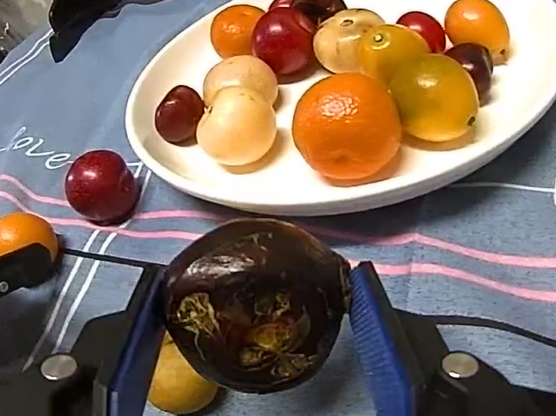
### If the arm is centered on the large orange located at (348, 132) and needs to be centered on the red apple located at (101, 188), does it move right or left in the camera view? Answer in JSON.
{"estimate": "left"}

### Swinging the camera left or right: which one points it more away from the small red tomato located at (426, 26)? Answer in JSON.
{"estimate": "left"}

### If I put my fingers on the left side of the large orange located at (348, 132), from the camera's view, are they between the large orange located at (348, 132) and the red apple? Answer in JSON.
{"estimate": "yes"}

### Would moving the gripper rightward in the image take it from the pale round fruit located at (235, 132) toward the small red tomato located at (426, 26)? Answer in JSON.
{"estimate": "yes"}

